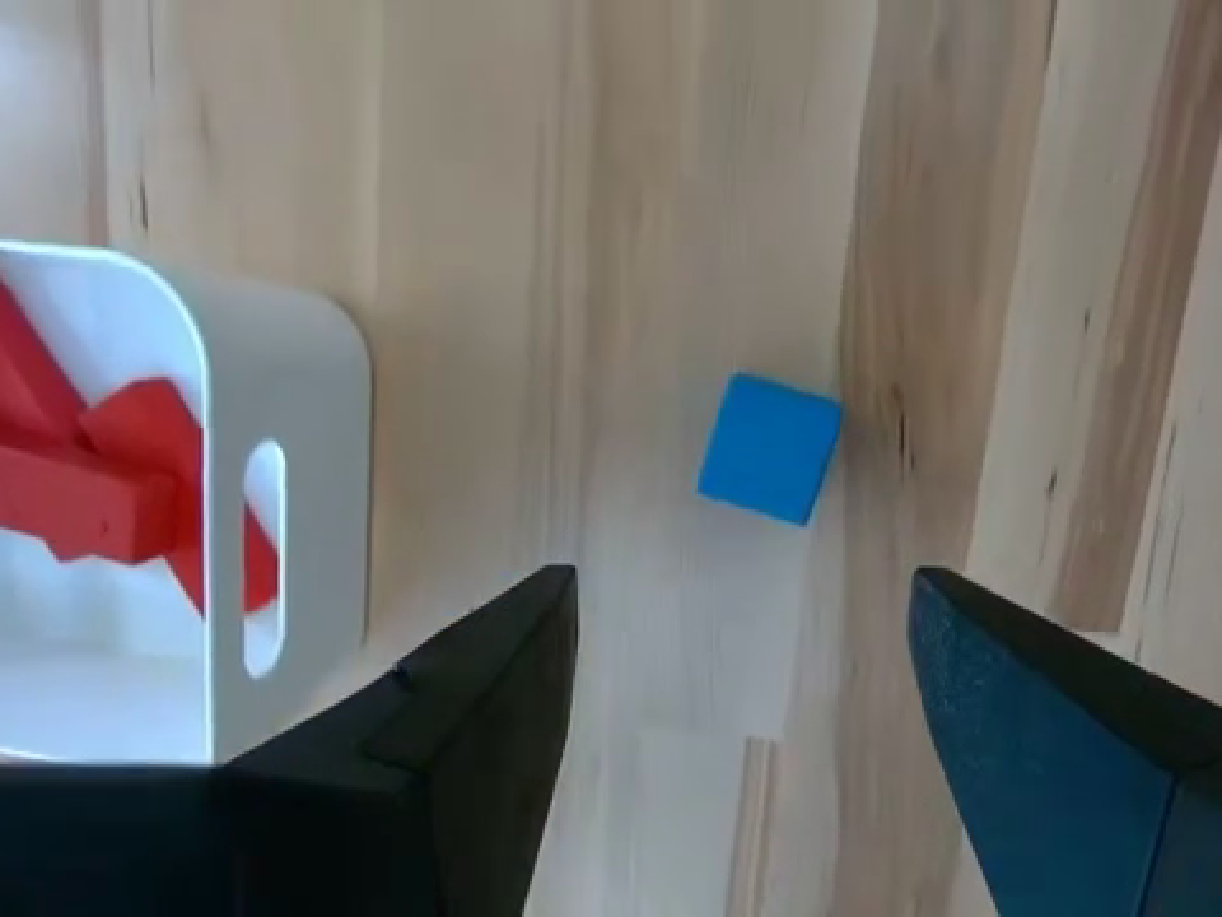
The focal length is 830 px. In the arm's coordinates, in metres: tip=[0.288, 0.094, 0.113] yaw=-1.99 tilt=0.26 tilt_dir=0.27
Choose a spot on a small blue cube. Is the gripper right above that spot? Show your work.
Small blue cube: at (775, 431)
Spot straight below the gripper: (790, 483)
Gap right in the image ≈ -0.003 m
Gap up in the image ≈ 0.013 m
Image right, in the arm's axes = (cos(yaw), sin(yaw)) = (cos(-1.99), sin(-1.99)) = (-0.407, -0.913)
Image up, in the arm's axes = (-sin(yaw), cos(yaw)) = (0.913, -0.407)
Move = gap right × image right + gap up × image up = -0.003 × (-0.407, -0.913) + 0.013 × (0.913, -0.407) = (0.013, -0.003) m
Goal = tip + move = (0.288, 0.094) + (0.013, -0.003) = (0.301, 0.091) m
Length of the move = √(0.013² + (-0.003)²) = 0.013 m
Lined up (within 0.02 m)? 0.013 < 0.02, so yes
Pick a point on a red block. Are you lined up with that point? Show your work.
Red block: at (11, 480)
Spot straight below the gripper: (790, 483)
Gap right in the image ≈ -0.220 m
Gap up in the image ≈ -0.004 m
Image right, in the arm's axes = (cos(yaw), sin(yaw)) = (cos(-1.99), sin(-1.99)) = (-0.407, -0.913)
Image up, in the arm's axes = (-sin(yaw), cos(yaw)) = (0.913, -0.407)
Move = gap right × image right + gap up × image up = -0.220 × (-0.407, -0.913) + (-0.004) × (0.913, -0.407) = (0.086, 0.202) m
Goal = tip + move = (0.288, 0.094) + (0.086, 0.202) = (0.374, 0.296) m
Length of the move = √(0.086² + 0.202²) = 0.220 m
Lined up (within 0.02 m)? 0.220 ≥ 0.02, so no
